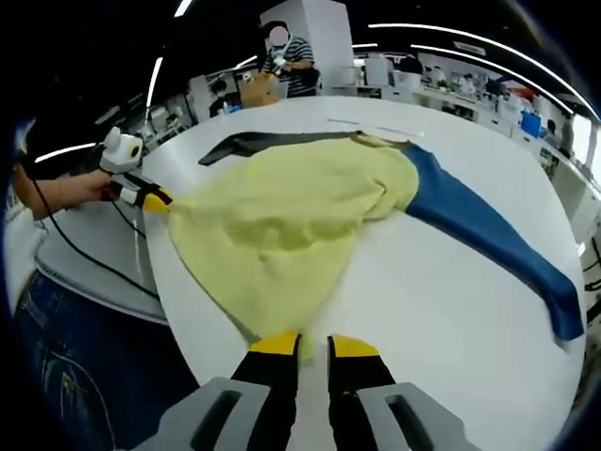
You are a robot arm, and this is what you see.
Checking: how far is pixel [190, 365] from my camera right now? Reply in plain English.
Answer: Relative to the camera, pixel [190, 365] sits at a depth of 124 millimeters.
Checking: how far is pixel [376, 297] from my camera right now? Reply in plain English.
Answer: Relative to the camera, pixel [376, 297] sits at a depth of 145 millimeters.
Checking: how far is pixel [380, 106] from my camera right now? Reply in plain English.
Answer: Relative to the camera, pixel [380, 106] sits at a depth of 655 millimeters.
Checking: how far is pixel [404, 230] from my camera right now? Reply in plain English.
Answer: Relative to the camera, pixel [404, 230] sits at a depth of 185 millimeters.
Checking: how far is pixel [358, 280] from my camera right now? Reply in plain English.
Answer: Relative to the camera, pixel [358, 280] sits at a depth of 158 millimeters.
